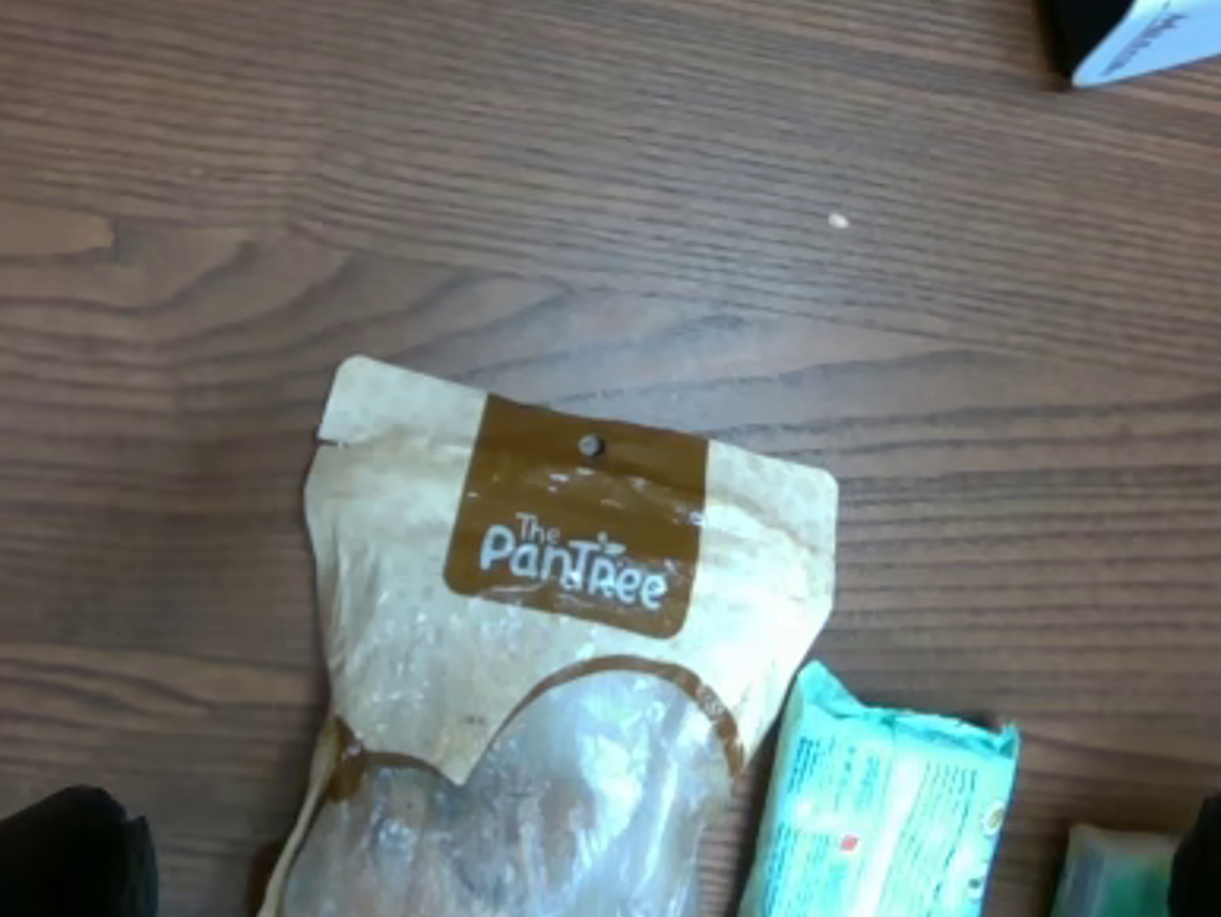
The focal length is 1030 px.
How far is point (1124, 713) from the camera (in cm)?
34.8
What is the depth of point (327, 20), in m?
0.301
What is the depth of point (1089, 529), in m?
0.345
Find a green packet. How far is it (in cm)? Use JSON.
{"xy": [890, 792], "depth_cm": 30.4}
